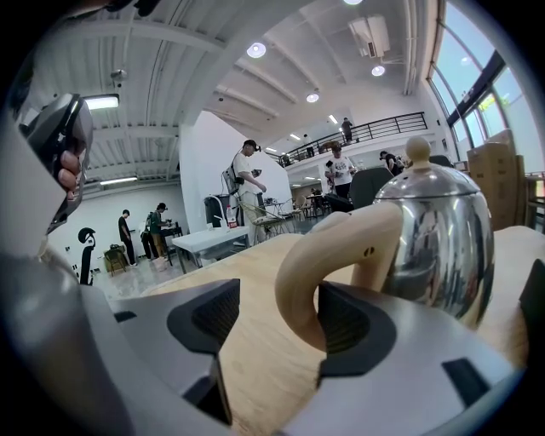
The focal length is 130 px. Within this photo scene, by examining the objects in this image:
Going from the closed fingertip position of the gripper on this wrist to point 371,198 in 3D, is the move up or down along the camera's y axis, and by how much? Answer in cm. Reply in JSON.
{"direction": "up", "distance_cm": 21.2}

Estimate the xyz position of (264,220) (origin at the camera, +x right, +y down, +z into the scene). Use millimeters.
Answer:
(-119, 36, 1415)

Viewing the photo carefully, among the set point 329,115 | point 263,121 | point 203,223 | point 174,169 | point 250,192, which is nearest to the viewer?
point 250,192

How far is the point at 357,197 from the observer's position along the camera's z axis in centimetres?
101.6

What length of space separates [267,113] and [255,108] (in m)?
0.73

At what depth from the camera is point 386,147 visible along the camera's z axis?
11.583 feet

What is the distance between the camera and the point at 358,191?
98.5cm

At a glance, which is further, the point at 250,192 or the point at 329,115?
the point at 329,115

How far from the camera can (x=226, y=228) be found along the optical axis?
3.789 feet

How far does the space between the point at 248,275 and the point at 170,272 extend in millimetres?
2908

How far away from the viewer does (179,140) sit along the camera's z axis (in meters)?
1.86

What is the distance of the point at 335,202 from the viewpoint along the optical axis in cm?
154.3

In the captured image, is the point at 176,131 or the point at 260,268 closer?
the point at 260,268

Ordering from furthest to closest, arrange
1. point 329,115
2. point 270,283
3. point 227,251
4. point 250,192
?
point 329,115 → point 250,192 → point 227,251 → point 270,283

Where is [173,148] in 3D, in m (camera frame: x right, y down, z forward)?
(-2.374, -1.613, 2.330)

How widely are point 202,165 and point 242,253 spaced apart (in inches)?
95.60

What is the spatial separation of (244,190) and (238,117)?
614.4 cm

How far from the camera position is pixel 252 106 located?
16.094ft

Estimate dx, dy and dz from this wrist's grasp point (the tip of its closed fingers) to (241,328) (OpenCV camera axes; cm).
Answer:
(-5.6, 15.2, 8.6)

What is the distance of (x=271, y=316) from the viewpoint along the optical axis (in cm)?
21.8

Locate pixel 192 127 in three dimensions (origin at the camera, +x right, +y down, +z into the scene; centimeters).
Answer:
(-153.2, -168.5, 186.9)

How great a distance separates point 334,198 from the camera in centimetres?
154.2

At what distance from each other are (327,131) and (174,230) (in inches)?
319.07

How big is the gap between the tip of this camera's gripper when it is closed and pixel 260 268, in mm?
358

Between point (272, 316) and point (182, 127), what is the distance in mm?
2898

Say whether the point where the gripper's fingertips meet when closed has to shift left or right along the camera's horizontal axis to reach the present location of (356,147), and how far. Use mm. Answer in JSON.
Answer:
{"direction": "right", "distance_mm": 3304}

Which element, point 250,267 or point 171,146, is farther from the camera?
point 171,146
